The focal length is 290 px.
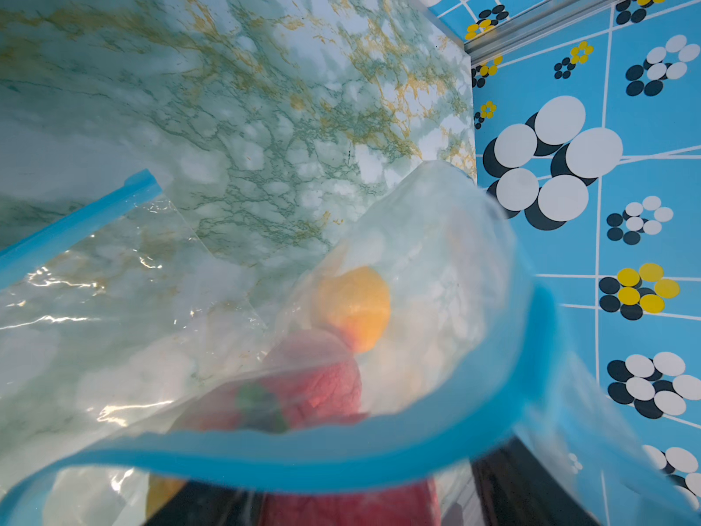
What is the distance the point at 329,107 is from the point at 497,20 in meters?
0.432

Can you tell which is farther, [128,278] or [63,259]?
[128,278]

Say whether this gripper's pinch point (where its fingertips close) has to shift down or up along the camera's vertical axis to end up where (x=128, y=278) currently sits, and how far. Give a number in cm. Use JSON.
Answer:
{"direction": "up", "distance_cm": 3.7}

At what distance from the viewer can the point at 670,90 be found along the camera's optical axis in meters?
0.393

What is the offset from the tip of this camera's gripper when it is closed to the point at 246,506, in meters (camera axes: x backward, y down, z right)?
(0.025, 0.007, -0.030)

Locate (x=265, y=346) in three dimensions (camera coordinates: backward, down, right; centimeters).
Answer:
(-25.7, 6.5, -7.0)

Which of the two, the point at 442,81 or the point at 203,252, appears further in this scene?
the point at 442,81

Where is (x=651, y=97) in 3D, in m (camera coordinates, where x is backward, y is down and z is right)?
(-0.408, -0.236, 0.460)

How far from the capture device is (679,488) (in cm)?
45.5

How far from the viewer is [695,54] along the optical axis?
1.215ft

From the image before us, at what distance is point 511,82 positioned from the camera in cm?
54.1

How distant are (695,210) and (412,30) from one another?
0.479 m

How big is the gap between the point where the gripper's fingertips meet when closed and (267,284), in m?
0.178

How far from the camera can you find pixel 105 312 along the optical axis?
0.608 ft

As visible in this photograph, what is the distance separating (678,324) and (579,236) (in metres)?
0.180

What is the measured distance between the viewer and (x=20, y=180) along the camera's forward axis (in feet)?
0.526

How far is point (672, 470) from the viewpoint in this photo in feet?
1.503

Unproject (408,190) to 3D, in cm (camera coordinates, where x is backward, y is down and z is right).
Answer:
(-37.2, -8.8, 7.7)

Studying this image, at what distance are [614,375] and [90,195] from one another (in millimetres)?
720

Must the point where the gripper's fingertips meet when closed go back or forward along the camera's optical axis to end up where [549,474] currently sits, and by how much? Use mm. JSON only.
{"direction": "back", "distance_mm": 31}

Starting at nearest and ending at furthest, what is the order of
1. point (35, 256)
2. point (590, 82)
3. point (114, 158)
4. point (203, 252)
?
point (35, 256), point (114, 158), point (203, 252), point (590, 82)

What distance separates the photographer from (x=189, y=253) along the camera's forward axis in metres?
0.215

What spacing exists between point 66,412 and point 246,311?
108mm

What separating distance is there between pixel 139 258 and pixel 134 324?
0.039m

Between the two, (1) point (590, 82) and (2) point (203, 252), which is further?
(1) point (590, 82)

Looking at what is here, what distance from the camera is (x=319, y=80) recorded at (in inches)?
11.40

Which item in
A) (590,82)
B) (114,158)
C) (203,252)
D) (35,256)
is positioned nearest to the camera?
(35,256)
